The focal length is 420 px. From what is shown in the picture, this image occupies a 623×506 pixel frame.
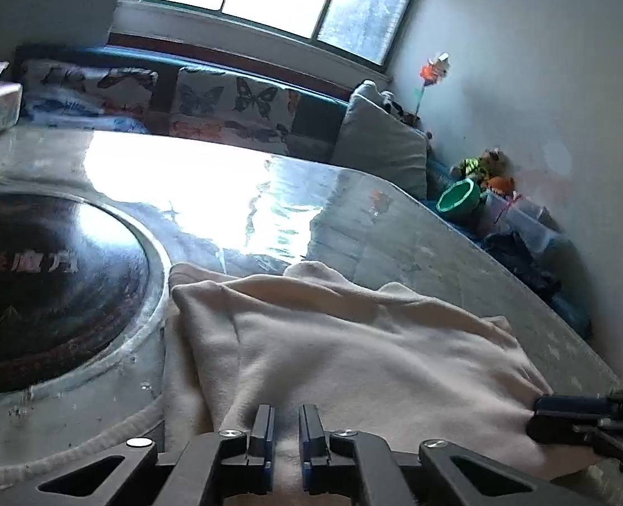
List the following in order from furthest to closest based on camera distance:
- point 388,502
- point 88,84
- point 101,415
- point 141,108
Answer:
point 141,108 > point 88,84 > point 101,415 > point 388,502

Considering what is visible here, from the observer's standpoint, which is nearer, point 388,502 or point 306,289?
point 388,502

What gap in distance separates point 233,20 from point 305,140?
1138 mm

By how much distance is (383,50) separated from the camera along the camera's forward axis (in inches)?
120.61

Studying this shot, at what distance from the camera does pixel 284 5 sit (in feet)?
8.409

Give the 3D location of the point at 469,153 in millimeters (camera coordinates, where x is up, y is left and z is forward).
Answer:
(649, -991, 2441)

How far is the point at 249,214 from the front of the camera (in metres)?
0.398

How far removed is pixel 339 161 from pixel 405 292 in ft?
6.463

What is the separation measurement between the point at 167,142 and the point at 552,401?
533mm

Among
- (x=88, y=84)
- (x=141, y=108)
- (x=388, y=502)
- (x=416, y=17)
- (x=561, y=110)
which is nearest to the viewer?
(x=388, y=502)

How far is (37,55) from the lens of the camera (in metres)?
1.364

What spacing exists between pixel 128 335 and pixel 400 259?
11.94 inches

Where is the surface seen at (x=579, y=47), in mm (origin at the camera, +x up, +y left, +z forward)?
(1211, -1494, 1759)

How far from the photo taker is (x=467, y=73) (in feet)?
8.027

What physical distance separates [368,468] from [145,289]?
0.202 m

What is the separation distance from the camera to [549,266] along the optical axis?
1846 mm

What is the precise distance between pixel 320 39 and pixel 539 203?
74.87 inches

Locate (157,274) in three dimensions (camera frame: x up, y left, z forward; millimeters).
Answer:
(-13, 102, 262)

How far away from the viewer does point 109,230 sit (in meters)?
0.289

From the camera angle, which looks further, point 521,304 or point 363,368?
point 521,304

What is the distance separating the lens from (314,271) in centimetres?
27.9

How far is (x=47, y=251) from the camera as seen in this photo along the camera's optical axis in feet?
0.790

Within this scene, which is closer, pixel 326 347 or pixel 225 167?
pixel 326 347
